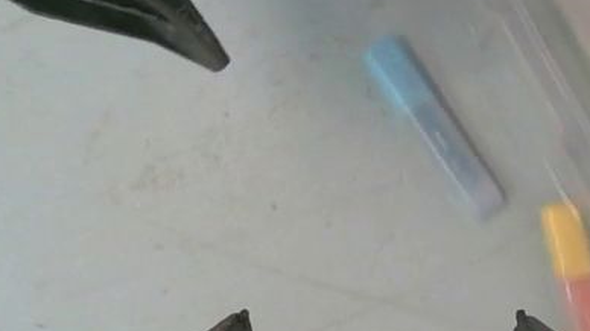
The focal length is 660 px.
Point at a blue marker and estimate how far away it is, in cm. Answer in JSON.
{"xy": [399, 72], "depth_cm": 37.7}
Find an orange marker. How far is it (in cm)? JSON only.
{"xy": [560, 216], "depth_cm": 38.3}
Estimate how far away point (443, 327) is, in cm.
38.0
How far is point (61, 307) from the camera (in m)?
0.358
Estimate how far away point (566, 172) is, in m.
0.398
